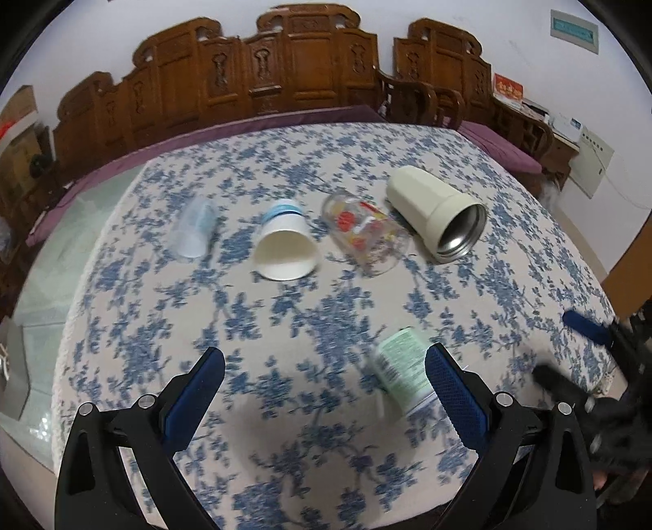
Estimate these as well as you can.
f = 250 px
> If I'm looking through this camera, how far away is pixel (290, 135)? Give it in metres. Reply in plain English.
From the lens, pixel (290, 135) is about 0.565 m away.
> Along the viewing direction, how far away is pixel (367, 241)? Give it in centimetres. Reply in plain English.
From the viewpoint of this photo, pixel (367, 241) is 25.2 cm away.
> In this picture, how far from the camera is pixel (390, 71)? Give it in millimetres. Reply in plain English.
Along the camera's viewing axis, pixel (390, 71) is 1028 mm out.
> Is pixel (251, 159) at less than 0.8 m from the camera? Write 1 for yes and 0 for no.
1
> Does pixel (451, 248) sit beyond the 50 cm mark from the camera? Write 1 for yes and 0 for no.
0
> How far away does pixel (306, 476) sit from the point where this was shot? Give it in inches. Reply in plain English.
The distance from the camera to pixel (306, 476) is 6.4 in.
